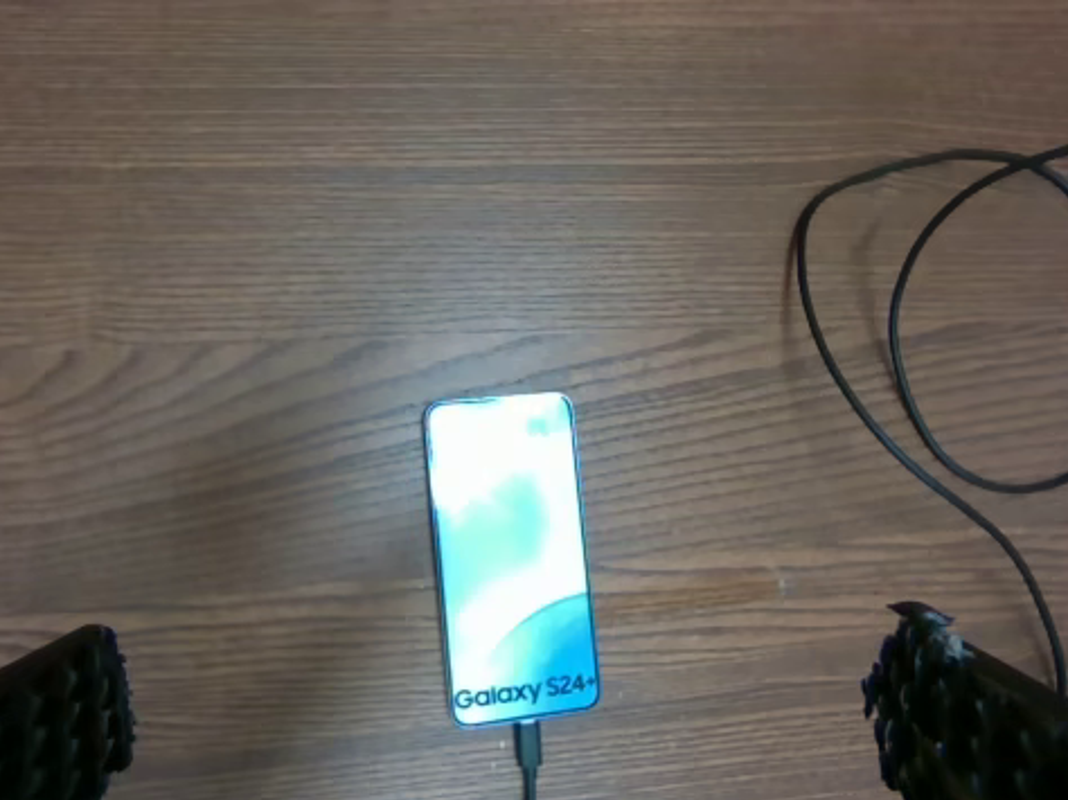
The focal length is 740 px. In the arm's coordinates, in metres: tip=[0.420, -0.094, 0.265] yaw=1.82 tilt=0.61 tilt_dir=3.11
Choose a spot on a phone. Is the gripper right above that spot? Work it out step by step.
Phone: at (510, 550)
Going straight down, the gripper lands at: (374, 543)
Gap right in the image: about 0.066 m
Gap up in the image: about -0.003 m
Image right, in the arm's axes = (cos(yaw), sin(yaw)) = (cos(1.82), sin(1.82)) = (-0.247, 0.969)
Image up, in the arm's axes = (-sin(yaw), cos(yaw)) = (-0.969, -0.247)
Move = gap right * image right + gap up * image up = 0.066 * (-0.247, 0.969) + (-0.003) * (-0.969, -0.247) = (-0.013, 0.065) m
New position = tip + move = (0.420, -0.094) + (-0.013, 0.065) = (0.407, -0.029) m
Length of the move = sqrt((-0.013)^2 + 0.065^2) = 0.066 m
Lined up (within 0.02 m)? 0.066 >= 0.02, so no
